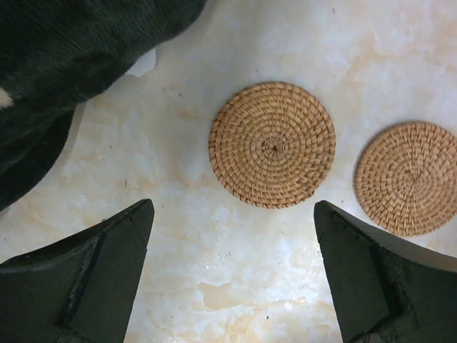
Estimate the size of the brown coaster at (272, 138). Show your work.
True size: about 10.5 cm
Edge pixels: (252, 203), (292, 85)
Apparent size = sqrt((292 - 252)^2 + (203 - 85)^2) = 125 px
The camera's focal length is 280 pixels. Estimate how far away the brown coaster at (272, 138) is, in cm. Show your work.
Distance from the camera = focal length * true size / apparent size = 280 * 10.5 / 125 = 23.5 cm
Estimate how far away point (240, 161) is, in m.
0.24
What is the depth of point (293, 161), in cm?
23.7
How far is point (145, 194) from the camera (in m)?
0.25
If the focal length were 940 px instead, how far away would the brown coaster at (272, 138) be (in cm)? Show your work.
Distance from the camera = focal length * true size / apparent size = 940 * 10.5 / 125 = 79.0 cm
